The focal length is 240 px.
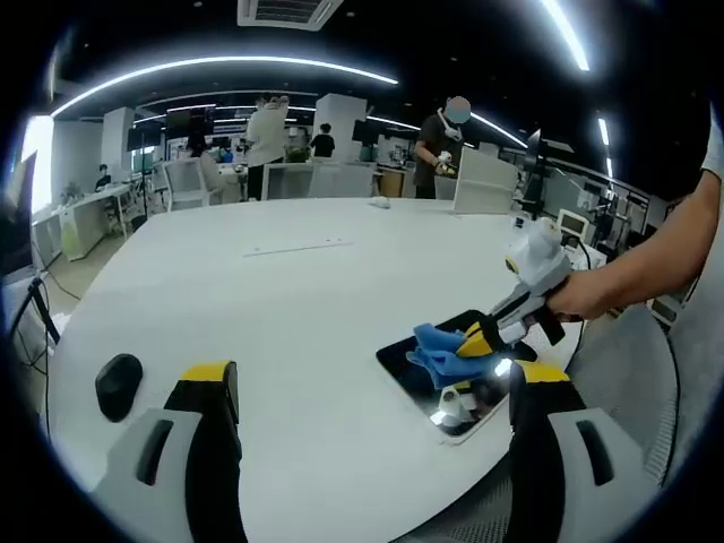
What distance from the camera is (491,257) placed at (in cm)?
72.7

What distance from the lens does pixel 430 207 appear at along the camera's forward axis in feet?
4.574

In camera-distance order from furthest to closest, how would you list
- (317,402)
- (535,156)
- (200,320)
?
(535,156), (200,320), (317,402)

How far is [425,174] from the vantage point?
64.78 inches

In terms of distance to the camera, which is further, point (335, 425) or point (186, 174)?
point (186, 174)

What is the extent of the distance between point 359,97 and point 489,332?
5.751m

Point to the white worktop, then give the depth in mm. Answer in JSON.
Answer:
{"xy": [283, 306], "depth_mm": 396}

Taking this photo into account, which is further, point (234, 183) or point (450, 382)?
point (234, 183)

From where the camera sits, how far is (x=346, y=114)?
427.8cm

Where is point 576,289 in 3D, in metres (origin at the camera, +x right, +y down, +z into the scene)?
(0.245, 0.025, 0.210)

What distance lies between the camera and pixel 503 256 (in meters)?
0.758

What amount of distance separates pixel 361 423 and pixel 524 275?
0.248 metres

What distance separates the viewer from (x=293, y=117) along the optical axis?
15.647 ft

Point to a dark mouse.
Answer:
(118, 385)

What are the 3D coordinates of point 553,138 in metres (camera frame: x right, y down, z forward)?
(4.371, -3.122, 3.881)

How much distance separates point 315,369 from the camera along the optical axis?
28.3cm

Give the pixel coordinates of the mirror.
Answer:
(453, 379)

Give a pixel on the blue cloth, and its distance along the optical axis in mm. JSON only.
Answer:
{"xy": [439, 348], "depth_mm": 298}

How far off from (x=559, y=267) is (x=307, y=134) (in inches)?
234.79

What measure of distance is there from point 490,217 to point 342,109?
435.8cm

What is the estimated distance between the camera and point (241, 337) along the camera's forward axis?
0.308 meters
